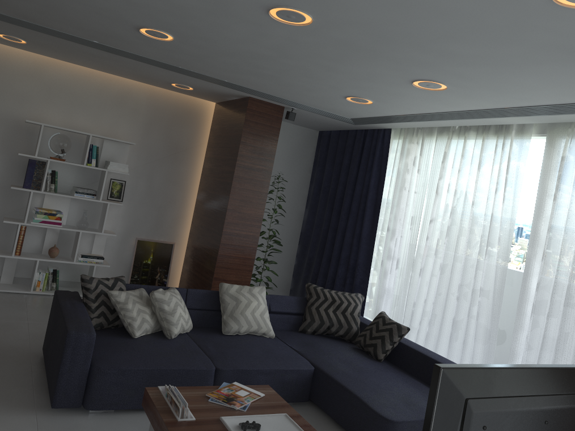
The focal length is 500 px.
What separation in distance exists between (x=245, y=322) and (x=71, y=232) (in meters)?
2.71

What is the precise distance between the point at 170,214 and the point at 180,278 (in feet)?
2.66

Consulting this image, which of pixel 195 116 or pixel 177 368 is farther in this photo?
pixel 195 116

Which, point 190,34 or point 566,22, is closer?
point 566,22

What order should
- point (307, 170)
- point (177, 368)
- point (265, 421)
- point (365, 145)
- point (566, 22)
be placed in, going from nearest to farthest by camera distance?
point (566, 22)
point (265, 421)
point (177, 368)
point (365, 145)
point (307, 170)

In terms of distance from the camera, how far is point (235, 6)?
2731 mm

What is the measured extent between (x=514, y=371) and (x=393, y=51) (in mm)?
2323

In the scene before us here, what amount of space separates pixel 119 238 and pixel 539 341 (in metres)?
4.57

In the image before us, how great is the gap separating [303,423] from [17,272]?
416cm

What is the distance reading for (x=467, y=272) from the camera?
4717 millimetres

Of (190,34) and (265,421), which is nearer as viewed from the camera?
(265,421)

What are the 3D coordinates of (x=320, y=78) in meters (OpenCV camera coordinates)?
(0.27, -1.12, 4.02)

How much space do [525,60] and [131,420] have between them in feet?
10.4

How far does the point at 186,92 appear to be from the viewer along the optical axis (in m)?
5.97

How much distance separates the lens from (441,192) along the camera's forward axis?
5.08 m

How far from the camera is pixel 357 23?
2643 mm

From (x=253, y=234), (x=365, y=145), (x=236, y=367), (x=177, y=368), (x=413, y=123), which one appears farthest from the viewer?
(x=365, y=145)

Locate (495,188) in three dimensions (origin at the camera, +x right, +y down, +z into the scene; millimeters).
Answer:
(1874, -241, 4503)

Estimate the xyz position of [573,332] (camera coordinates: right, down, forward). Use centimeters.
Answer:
(212, 86, 380)

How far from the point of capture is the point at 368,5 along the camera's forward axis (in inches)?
93.4

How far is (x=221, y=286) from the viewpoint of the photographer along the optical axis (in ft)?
14.6

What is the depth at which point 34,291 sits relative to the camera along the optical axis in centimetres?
546

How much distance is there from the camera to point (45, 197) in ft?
18.4
